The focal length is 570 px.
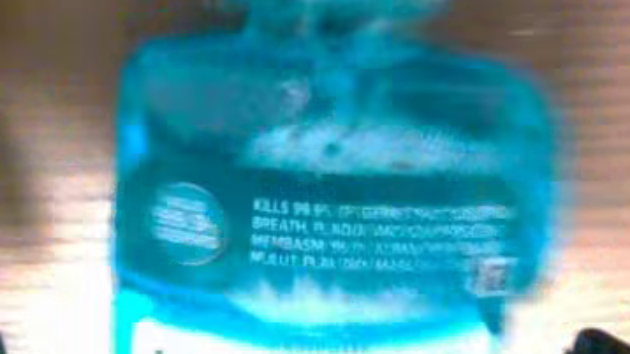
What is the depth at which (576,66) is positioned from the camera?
114 millimetres

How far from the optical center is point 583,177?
0.400ft

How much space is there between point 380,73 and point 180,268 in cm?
4.3

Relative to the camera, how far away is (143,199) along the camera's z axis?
0.087 meters

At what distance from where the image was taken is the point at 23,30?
4.00 inches

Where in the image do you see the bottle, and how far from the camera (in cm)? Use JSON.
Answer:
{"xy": [322, 249], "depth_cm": 8.6}

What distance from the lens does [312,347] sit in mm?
89

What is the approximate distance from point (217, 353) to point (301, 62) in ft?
0.154

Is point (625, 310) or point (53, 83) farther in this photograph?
point (625, 310)

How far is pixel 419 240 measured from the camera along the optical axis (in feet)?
0.289

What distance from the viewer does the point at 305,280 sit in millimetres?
87

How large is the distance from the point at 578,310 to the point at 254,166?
0.088m

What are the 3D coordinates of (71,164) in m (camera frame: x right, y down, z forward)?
(-0.048, -0.002, 0.110)

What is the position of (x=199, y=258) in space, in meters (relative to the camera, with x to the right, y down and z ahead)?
(-0.018, 0.012, 0.087)

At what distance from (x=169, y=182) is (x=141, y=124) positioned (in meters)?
0.010

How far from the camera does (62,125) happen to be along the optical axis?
108 millimetres

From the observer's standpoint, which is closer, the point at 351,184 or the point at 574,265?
the point at 351,184
